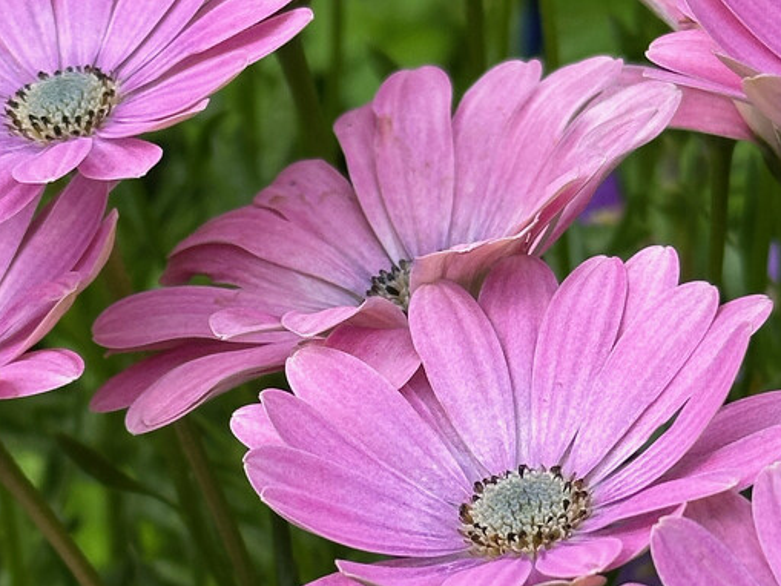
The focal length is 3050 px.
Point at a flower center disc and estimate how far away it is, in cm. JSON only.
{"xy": [523, 511], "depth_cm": 31.5}
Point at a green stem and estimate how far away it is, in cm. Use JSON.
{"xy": [68, 557], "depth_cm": 34.1}
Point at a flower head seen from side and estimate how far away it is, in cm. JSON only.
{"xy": [507, 445], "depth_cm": 32.1}
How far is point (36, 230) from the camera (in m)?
0.342
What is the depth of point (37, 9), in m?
0.355
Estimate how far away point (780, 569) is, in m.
0.289
